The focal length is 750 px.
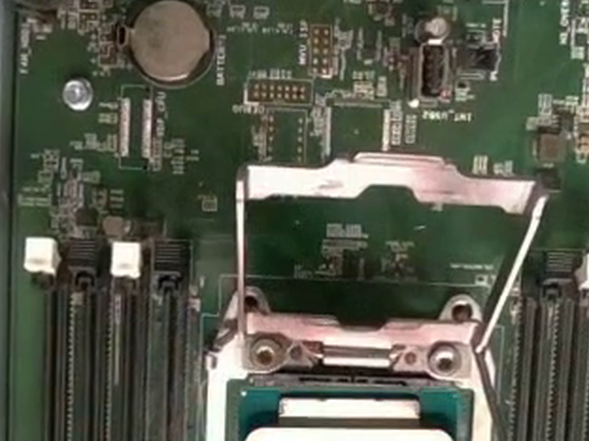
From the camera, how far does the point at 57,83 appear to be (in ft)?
0.639

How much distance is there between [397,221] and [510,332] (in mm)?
43

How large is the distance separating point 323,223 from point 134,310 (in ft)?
0.177

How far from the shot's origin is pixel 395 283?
0.199 metres

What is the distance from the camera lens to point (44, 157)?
196 millimetres

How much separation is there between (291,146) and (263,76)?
2.0cm

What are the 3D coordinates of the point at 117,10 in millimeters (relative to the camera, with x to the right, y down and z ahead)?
(-46, -54, 193)

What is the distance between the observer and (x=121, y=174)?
196 mm

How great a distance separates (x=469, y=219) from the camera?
0.198 m

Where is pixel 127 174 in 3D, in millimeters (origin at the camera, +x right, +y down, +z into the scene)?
(-44, -12, 196)

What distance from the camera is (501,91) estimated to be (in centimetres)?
19.6

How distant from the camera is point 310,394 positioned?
0.152 metres

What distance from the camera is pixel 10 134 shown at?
19.5cm

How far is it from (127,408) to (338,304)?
0.062 m

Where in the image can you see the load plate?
(393, 183)
